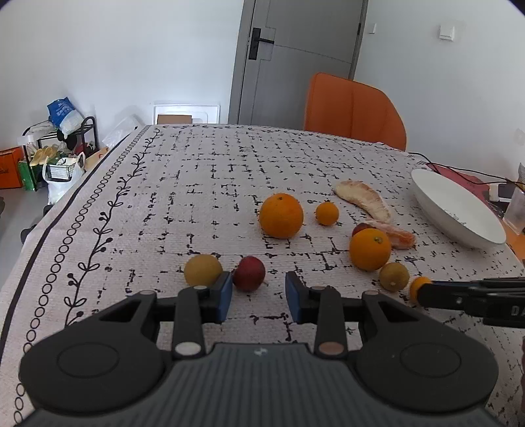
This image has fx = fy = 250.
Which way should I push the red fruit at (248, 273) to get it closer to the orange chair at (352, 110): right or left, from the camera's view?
Right.
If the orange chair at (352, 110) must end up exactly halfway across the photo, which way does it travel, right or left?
Left.
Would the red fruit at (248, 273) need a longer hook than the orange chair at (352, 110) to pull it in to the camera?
No.
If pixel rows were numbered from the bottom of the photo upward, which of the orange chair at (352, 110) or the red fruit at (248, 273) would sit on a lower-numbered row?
The red fruit.
